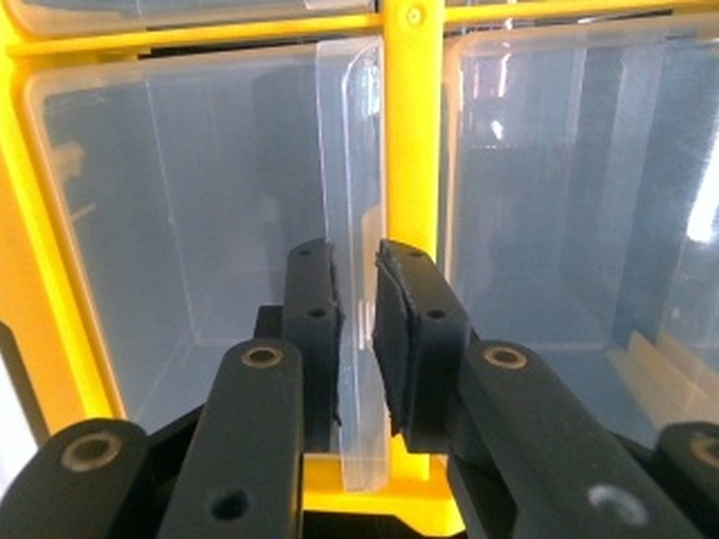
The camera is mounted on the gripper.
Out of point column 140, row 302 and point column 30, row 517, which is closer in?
point column 30, row 517

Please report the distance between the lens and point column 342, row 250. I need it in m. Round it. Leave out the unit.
0.10

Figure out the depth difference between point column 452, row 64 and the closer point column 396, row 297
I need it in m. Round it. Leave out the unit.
0.02

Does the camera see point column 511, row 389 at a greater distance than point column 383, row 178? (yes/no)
No.

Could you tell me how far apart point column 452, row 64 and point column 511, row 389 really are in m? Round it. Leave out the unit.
0.07

